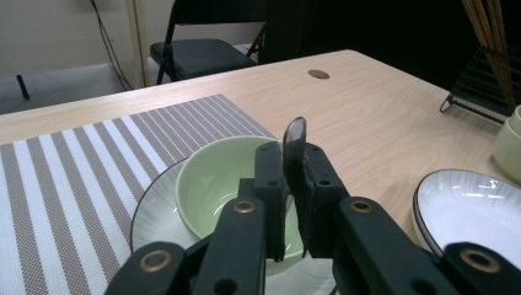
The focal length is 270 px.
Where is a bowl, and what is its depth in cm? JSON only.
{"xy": [506, 148], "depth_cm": 37.1}
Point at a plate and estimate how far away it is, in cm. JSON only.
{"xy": [467, 204], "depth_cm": 30.5}
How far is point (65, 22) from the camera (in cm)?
116.3
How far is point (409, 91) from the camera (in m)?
0.585
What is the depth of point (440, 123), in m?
0.490
